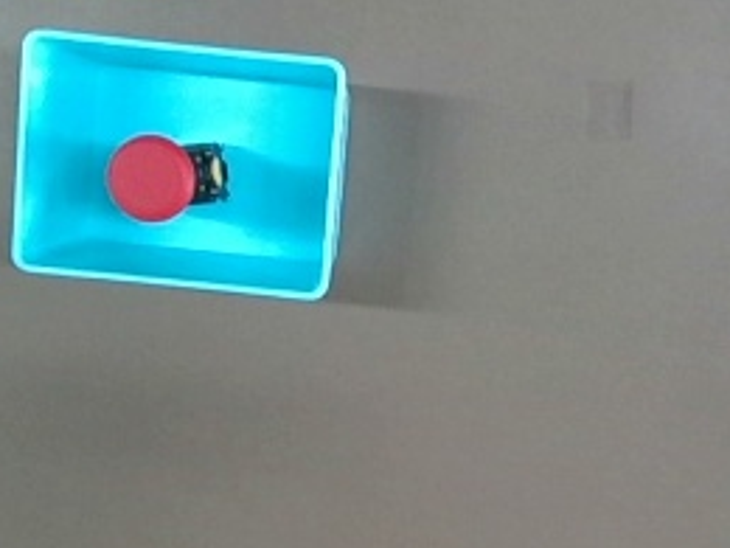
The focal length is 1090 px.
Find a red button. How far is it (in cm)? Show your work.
Position in the image: (153, 175)
Edges: (108, 178), (195, 178)
Apparent size = 195 − 108 = 87 px
Real size ≈ 3.8 cm
Depth = focal length × real size ÷ apparent size = 1090 × 3.8 ÷ 87 = 47.6 cm
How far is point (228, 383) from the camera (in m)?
0.571
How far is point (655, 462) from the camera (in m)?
0.577
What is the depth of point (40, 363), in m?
0.570
